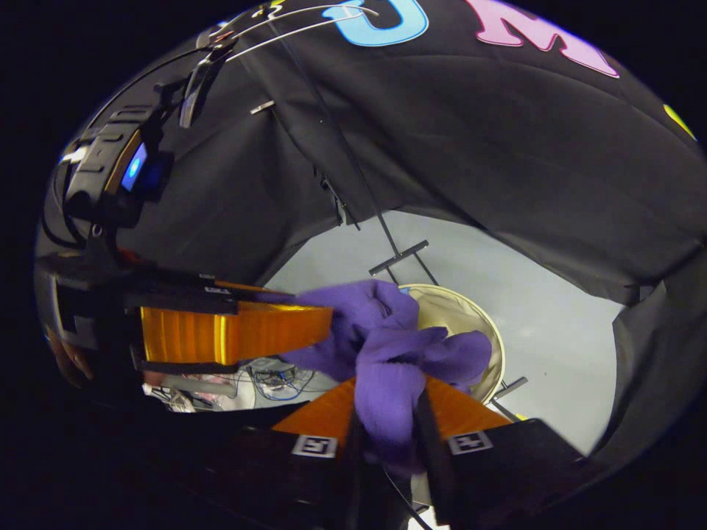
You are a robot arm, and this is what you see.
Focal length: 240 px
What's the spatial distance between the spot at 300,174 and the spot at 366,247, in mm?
546 millimetres
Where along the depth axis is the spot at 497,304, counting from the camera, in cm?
79.7 centimetres
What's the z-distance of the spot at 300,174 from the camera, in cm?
111.0 centimetres
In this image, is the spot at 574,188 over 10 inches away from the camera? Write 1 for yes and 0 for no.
1
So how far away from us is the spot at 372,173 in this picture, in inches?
38.2 inches
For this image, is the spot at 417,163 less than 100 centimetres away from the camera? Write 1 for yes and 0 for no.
1
